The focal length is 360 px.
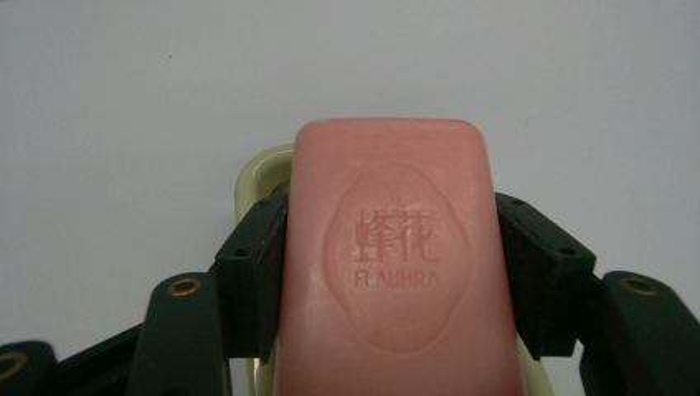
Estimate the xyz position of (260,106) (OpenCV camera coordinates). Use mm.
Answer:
(-49, -50, 198)

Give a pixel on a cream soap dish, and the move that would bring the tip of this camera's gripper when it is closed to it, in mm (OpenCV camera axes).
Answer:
[261, 169], offset (-44, -18, 26)

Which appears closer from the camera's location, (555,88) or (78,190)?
(78,190)

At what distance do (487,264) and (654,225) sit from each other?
0.14 m

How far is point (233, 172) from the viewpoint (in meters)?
0.17

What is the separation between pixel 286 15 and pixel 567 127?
0.19 meters

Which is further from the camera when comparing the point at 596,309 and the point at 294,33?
the point at 294,33

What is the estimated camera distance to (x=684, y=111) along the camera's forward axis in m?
0.20

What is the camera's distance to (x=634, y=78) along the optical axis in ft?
0.69

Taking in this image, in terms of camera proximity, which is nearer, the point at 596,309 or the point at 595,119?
the point at 596,309

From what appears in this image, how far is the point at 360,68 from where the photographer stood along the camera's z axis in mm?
214

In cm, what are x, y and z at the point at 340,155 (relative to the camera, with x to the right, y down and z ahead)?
(-0.2, -0.9, 7.8)

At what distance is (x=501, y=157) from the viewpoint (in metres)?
0.18

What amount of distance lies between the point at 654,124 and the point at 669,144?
14mm

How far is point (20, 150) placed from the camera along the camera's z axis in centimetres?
18.1

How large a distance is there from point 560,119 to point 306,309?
0.618 ft

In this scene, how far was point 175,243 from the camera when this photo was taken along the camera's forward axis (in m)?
0.16

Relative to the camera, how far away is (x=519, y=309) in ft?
0.24
